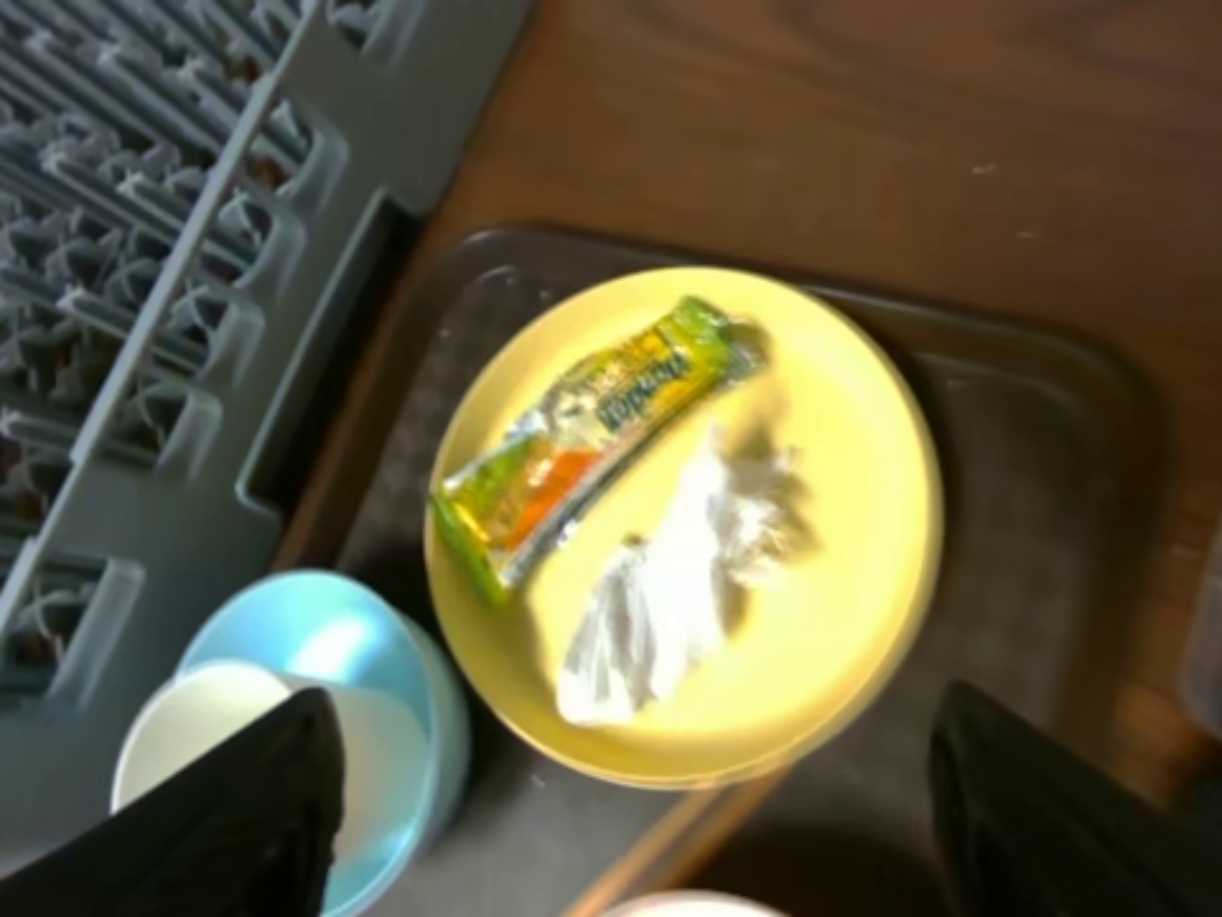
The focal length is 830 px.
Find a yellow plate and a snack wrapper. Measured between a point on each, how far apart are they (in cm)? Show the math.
Yellow plate: pixel (821, 638), depth ≈ 27.7 cm
Snack wrapper: pixel (510, 500), depth ≈ 31.6 cm
Offset in the image plane ≈ 11.8 cm
Depth offset = 31.6 − 27.7 = 3.9 cm
Straight-line distance = √(offset in the image plane² + depth offset²) = √(11.8² + 3.9²) = 12.4 cm
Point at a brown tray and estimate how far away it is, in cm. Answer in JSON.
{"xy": [561, 841], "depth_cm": 29.4}
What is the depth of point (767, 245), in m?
0.33
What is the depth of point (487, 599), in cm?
31.4
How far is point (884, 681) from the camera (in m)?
0.27
